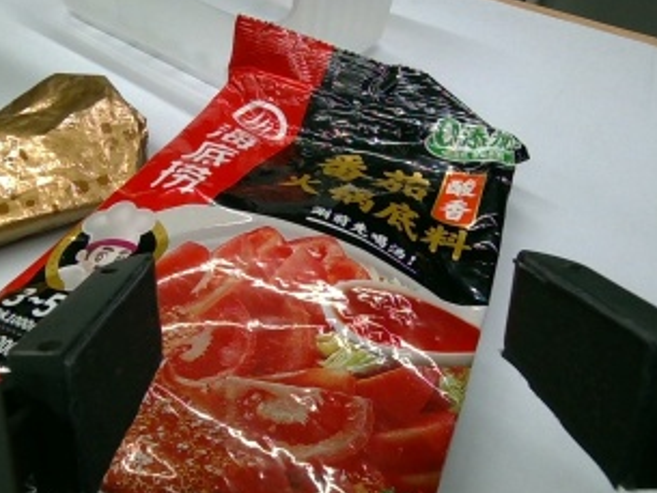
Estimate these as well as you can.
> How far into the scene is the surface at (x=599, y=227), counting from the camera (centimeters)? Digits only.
22.9
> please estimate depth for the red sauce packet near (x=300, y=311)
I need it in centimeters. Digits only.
13.6
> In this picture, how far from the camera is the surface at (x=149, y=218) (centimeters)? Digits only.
15.3
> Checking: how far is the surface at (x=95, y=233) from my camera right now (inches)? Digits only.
5.9
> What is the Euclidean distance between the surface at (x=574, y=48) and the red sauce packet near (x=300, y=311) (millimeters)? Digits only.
339
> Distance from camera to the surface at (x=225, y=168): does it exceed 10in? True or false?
False.
